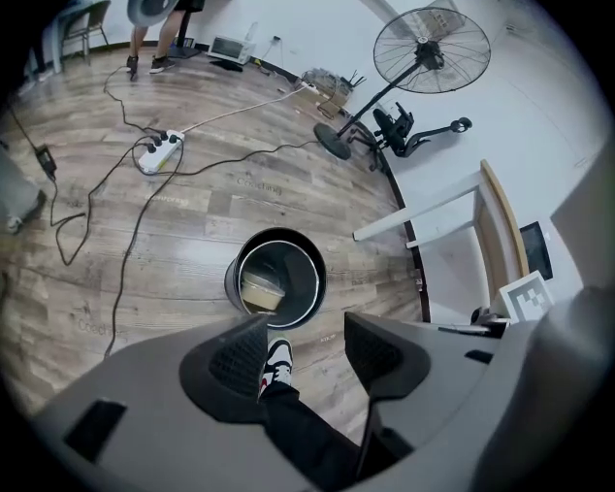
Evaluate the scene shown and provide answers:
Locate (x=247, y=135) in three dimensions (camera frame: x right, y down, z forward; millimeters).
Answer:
(-336, -621, 686)

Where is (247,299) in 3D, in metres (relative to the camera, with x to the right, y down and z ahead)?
(-0.147, 0.132, 0.342)

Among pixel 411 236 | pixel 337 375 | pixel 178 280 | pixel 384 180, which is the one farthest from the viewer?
pixel 384 180

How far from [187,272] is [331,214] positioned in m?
0.75

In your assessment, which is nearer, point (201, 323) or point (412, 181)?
point (201, 323)

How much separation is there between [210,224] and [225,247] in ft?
0.35

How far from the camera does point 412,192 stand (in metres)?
1.53

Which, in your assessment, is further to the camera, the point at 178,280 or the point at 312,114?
the point at 312,114

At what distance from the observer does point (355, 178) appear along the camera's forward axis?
3.906 ft

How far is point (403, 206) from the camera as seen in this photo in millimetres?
1612

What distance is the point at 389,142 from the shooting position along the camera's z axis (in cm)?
127.7

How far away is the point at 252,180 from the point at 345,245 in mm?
605

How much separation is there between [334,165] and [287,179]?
51.4 cm

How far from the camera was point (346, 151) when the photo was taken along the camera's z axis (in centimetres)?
122.7

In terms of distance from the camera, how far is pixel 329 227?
2.687ft

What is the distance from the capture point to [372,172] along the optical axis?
58.55 inches

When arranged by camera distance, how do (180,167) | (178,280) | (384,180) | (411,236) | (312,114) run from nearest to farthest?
1. (178,280)
2. (180,167)
3. (312,114)
4. (411,236)
5. (384,180)

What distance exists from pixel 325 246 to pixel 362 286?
34.7 centimetres

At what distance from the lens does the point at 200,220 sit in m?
0.47

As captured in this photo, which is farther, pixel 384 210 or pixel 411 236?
pixel 411 236

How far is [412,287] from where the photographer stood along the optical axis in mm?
1271

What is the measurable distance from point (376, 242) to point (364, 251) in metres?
0.21

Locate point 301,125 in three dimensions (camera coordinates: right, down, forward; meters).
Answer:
(-0.052, -0.974, 1.004)
